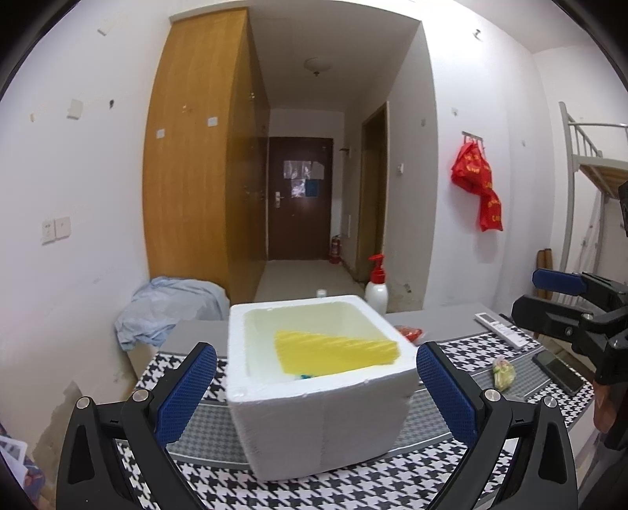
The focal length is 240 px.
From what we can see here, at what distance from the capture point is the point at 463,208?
133.8 centimetres

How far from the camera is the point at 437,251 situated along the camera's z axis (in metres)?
1.409

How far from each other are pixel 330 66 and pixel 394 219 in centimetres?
180.6

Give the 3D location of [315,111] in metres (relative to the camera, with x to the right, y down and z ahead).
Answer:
(-0.007, -2.665, 3.337)

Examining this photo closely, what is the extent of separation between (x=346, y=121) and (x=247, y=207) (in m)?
2.467

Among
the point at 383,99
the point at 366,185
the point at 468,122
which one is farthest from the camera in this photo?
the point at 366,185

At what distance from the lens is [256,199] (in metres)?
2.574

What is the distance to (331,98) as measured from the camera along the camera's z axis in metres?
2.797

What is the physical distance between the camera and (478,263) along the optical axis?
147.0 centimetres

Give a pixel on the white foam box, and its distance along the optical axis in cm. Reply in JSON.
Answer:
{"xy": [321, 424], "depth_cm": 18.0}

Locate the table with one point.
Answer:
[353,490]

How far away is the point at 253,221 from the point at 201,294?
1.329 metres

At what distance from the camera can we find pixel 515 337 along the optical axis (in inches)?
17.46

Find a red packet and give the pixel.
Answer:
(409,334)

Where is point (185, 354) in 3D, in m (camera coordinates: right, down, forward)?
(-0.274, 0.169, 0.434)

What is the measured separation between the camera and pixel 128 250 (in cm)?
109.8

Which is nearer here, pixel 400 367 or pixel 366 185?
pixel 400 367

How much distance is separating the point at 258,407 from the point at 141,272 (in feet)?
5.026

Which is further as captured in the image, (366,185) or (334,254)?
(334,254)

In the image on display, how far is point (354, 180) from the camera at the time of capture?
304.0cm
